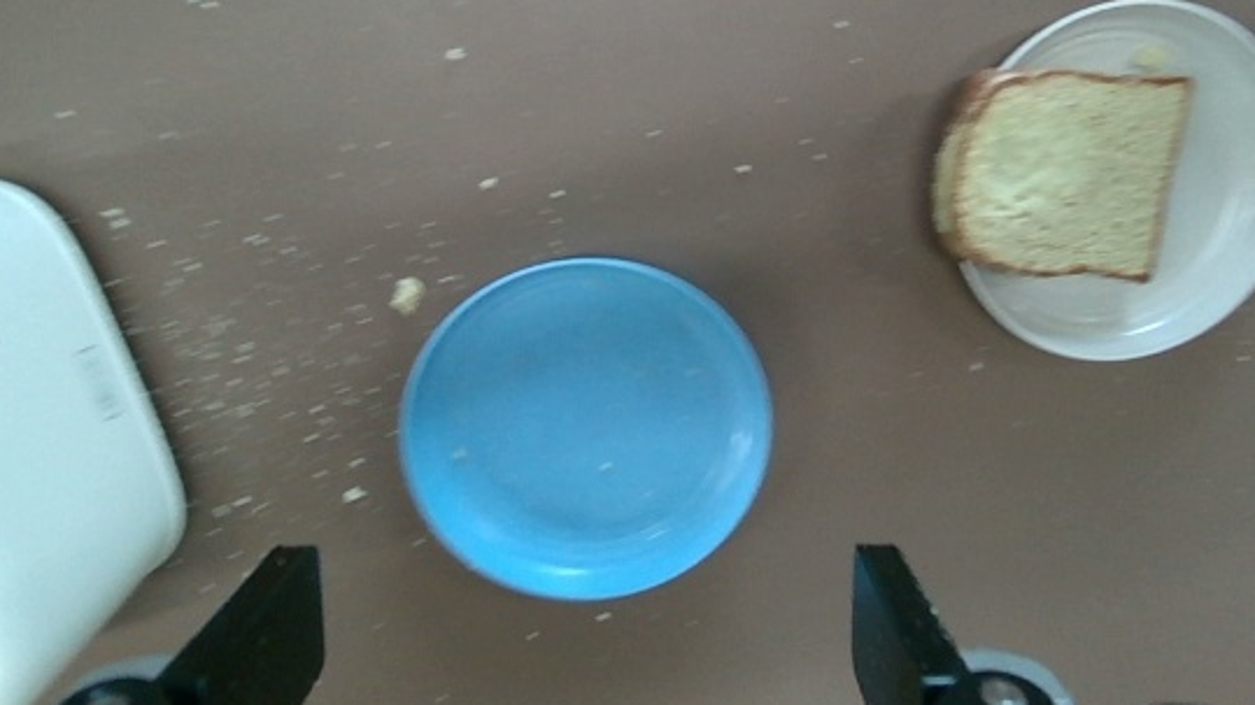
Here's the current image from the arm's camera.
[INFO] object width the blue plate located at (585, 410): 8 inches.
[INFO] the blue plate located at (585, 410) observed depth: 20 inches.
